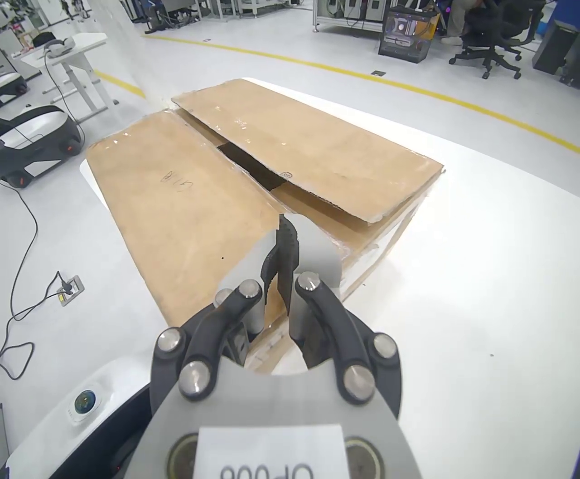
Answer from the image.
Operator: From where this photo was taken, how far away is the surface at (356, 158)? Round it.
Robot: 18 centimeters
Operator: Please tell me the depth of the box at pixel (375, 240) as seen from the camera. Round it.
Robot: 17 centimeters
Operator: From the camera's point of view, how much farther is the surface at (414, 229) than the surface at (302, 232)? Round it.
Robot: 23 centimeters
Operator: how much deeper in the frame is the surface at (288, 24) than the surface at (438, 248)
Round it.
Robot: 282 centimeters
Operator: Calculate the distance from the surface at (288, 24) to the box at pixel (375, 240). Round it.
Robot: 439 centimeters
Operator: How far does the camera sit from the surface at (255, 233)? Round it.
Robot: 16 centimeters
